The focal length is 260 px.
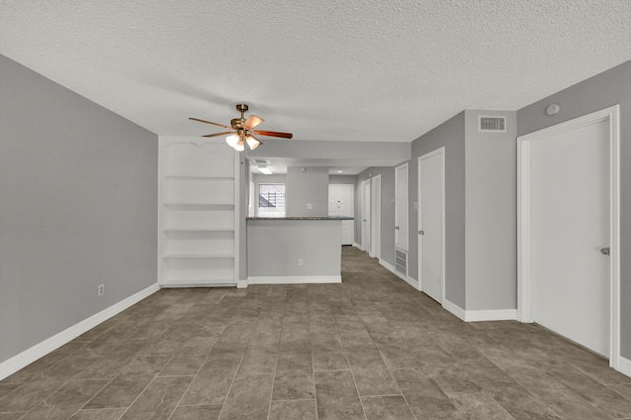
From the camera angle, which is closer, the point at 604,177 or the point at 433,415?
the point at 433,415

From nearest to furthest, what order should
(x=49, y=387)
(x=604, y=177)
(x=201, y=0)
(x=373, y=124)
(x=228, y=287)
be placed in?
(x=201, y=0), (x=49, y=387), (x=604, y=177), (x=373, y=124), (x=228, y=287)

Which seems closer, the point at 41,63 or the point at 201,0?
the point at 201,0

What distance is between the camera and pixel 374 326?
279 cm

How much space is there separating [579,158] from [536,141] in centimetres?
49

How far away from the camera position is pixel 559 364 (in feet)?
6.83

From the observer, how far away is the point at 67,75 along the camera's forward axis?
220 centimetres

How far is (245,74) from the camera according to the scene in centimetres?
216

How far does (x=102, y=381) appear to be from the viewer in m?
1.89

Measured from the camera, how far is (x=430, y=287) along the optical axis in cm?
374

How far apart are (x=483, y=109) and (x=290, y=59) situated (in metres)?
2.28

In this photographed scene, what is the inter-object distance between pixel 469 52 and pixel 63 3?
8.21ft

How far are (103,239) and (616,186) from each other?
15.7 feet

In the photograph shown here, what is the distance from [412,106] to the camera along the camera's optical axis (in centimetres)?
284

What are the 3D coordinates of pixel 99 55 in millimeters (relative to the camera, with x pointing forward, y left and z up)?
(1900, 1576, 1128)

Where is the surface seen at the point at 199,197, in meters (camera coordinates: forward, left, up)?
(4.27, 1.90, 0.21)

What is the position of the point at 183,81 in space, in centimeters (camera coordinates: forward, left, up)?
(228, 116, 113)

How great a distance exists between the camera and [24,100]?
207 cm

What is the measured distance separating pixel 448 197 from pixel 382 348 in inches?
78.1

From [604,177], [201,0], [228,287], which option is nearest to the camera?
[201,0]

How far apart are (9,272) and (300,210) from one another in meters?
4.47

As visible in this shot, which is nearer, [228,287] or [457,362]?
[457,362]

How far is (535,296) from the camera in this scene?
2.82 metres
